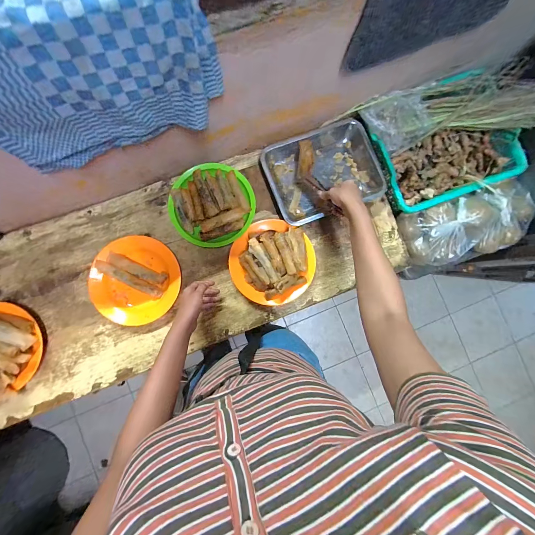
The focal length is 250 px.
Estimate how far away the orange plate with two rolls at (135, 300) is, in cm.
60.1
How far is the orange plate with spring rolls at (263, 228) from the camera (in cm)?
61.4
